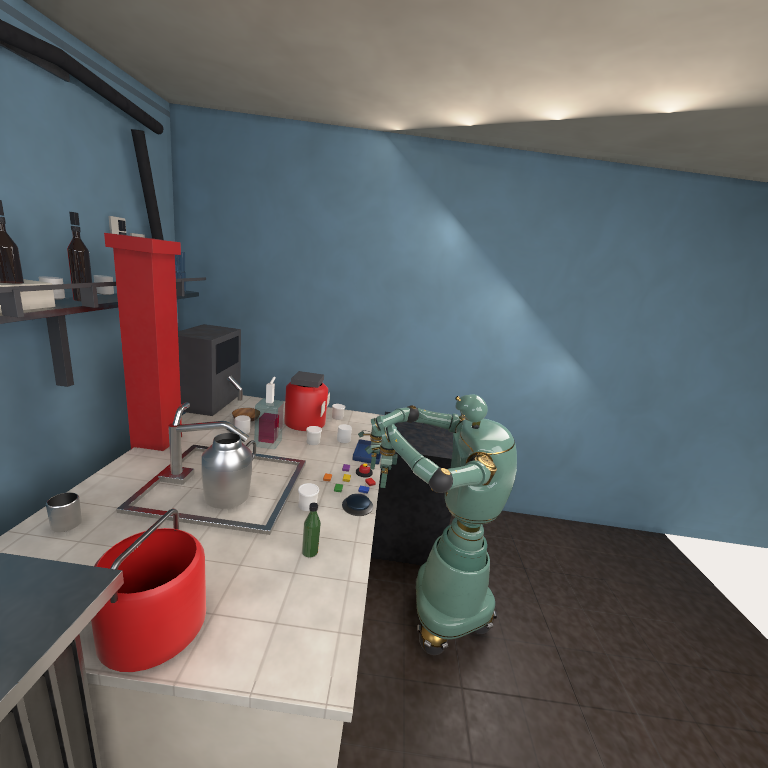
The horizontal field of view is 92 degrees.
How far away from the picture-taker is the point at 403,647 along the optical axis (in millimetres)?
2043

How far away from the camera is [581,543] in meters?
3.085

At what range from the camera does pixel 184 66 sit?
1975mm

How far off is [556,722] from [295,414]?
2.108 meters

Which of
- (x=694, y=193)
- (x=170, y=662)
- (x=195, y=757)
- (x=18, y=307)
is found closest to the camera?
(x=170, y=662)

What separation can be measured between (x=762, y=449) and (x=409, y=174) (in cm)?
362.9

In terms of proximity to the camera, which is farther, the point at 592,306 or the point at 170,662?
the point at 592,306

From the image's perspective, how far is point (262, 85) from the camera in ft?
6.810

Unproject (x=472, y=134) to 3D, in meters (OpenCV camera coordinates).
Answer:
(0.569, -1.603, 2.371)

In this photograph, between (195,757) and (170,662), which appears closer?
(170,662)

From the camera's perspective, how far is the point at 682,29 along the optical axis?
122.5cm

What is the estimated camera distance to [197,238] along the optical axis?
2.806 metres

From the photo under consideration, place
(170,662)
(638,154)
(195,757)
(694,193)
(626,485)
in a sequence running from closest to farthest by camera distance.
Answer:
1. (170,662)
2. (195,757)
3. (638,154)
4. (694,193)
5. (626,485)

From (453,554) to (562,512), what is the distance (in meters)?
1.913

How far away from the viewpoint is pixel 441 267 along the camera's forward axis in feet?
9.111

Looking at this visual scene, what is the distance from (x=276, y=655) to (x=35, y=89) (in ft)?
8.326

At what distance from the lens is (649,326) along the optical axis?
2827 mm

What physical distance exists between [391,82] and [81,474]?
280.6cm

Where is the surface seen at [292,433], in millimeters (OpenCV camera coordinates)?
(-592, 320, 2387)

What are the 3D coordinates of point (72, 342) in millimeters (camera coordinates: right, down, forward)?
(-1726, -230, 2045)

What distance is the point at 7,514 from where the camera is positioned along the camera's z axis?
1.813m

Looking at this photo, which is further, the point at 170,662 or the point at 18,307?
the point at 18,307

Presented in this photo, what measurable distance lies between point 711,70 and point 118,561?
8.392ft
